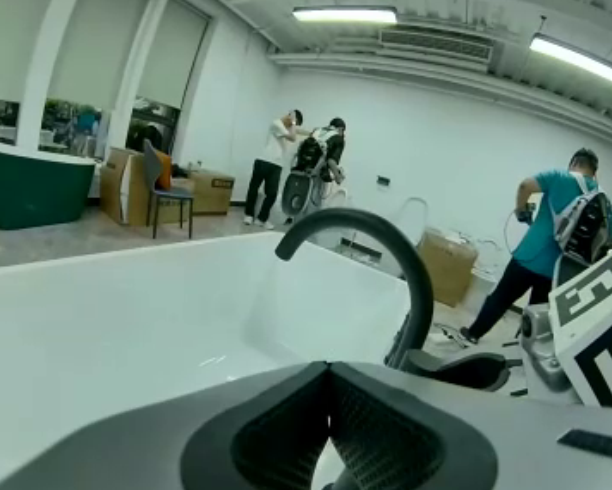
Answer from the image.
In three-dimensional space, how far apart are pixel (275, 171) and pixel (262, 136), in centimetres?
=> 129.1 cm
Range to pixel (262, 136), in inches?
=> 158.2 in
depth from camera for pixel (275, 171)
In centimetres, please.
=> 311.7 cm
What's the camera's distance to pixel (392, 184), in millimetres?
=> 3202 mm
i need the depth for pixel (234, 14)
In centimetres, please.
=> 264.9 cm
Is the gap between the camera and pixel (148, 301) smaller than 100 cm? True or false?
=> true
